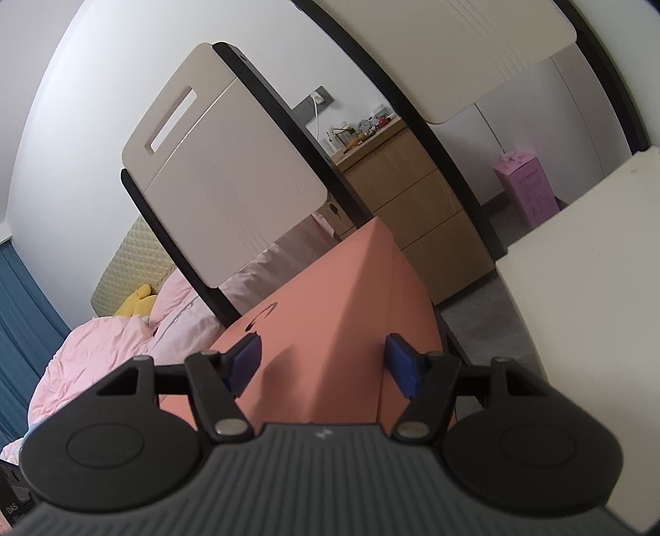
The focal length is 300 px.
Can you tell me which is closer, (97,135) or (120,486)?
(120,486)

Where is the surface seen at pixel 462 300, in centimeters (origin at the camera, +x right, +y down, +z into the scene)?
(45.3, 11.4, 91.7)

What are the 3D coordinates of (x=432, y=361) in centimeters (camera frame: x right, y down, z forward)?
(3.5, 3.0, 9.0)

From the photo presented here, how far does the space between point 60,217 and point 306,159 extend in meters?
2.321

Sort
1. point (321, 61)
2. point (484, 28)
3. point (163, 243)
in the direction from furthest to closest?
point (321, 61) → point (163, 243) → point (484, 28)

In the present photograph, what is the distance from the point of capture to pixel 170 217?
0.498 meters

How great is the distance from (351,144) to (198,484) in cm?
114.6

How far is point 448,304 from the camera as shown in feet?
3.134

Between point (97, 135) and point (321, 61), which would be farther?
point (97, 135)

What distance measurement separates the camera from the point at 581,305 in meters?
0.198

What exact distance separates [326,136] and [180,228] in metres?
0.865

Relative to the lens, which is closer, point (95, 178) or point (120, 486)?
point (120, 486)

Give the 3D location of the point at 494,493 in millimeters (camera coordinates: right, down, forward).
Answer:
(28, 38, 34)

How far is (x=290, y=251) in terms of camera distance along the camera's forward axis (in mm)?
871

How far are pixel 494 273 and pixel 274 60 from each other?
1.170 meters

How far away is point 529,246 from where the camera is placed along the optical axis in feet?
1.048

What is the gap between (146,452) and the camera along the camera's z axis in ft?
0.142

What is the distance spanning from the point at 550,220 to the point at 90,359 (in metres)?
1.237

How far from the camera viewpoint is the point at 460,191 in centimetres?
34.0

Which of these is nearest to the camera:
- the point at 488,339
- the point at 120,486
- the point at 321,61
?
the point at 120,486

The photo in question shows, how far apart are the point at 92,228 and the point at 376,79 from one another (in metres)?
2.050

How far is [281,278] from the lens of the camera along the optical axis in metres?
0.769

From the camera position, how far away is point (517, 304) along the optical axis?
0.268 m
